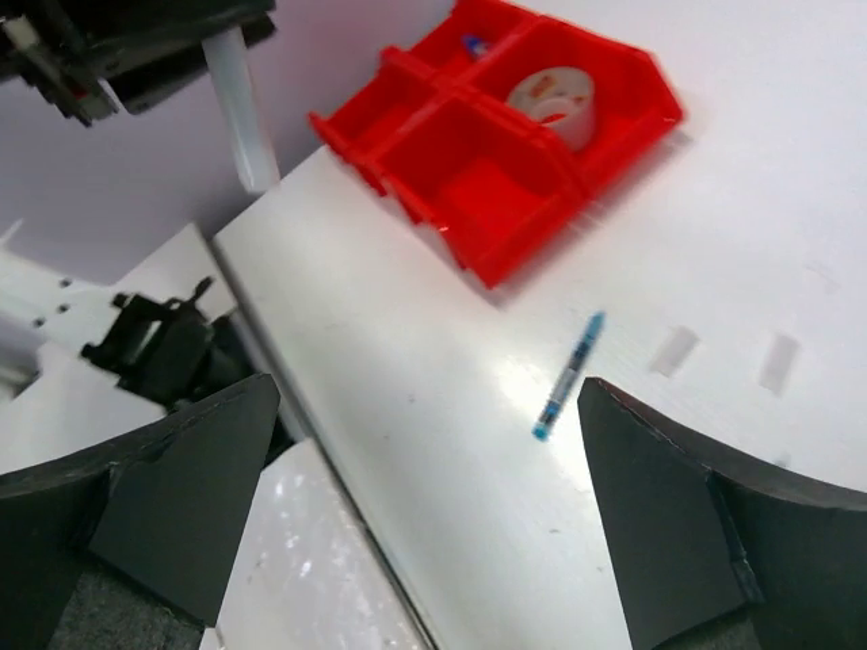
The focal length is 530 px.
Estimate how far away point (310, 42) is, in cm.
65.9
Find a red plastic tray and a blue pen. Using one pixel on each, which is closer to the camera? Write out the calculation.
Red plastic tray: at (431, 136), depth ~ 53.9 cm
Blue pen: at (566, 378), depth ~ 42.1 cm
Compare the depths: 42.1 < 53.9
Closer: blue pen
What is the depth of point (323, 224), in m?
0.628
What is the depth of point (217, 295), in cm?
62.2
